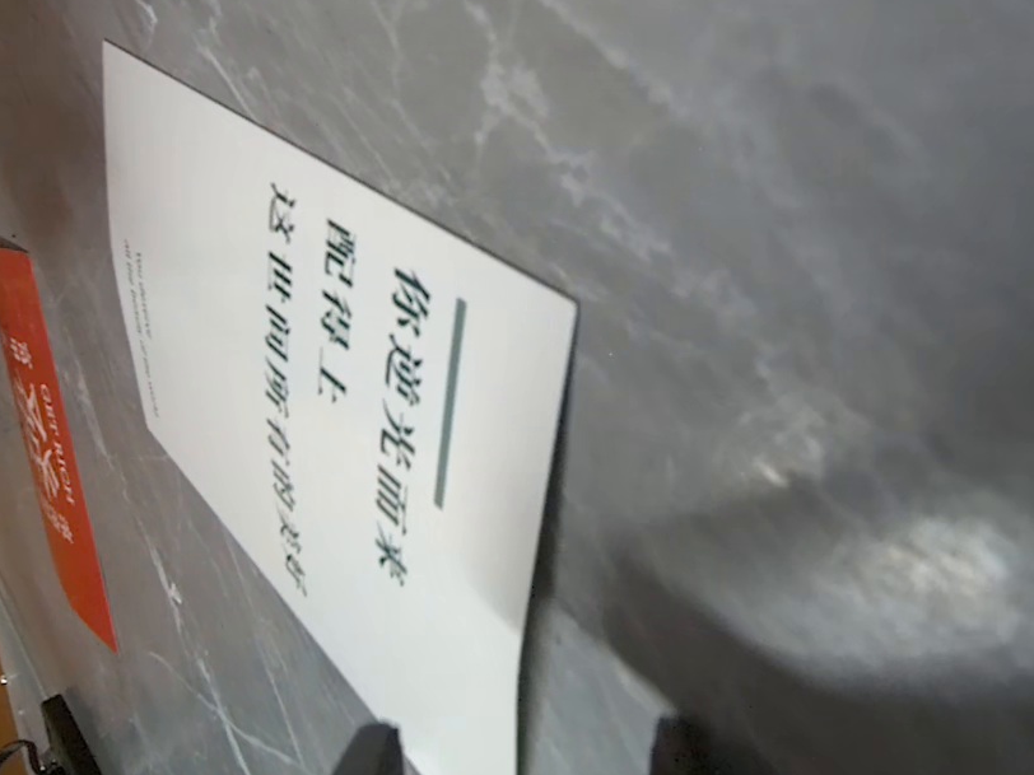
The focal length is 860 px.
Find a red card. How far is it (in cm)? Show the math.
Pixel: (8, 264)
Opposite edges: (2, 239), (89, 628)
Span in pixels = √((89 − 2)² + (628 − 239)²) = 399 px
True span ≈ 14.7 cm
Depth = focal length × true span ÷ span in pixels = 860 × 14.7 ÷ 399 = 31.7 cm
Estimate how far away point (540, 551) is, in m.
0.107
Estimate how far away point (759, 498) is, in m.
0.080
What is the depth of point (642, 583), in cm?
9.4
